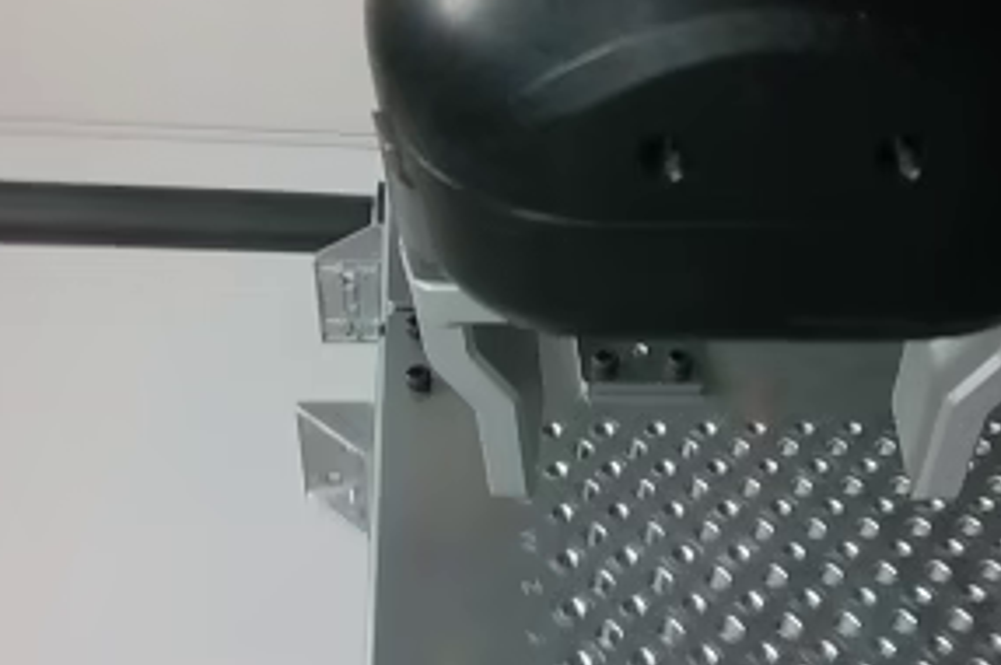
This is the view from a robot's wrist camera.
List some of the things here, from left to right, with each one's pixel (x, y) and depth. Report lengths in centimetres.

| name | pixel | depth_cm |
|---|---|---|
| metal bracket | [334, 435] | 40.1 |
| metal bracket | [348, 274] | 47.7 |
| metal bracket | [607, 369] | 41.8 |

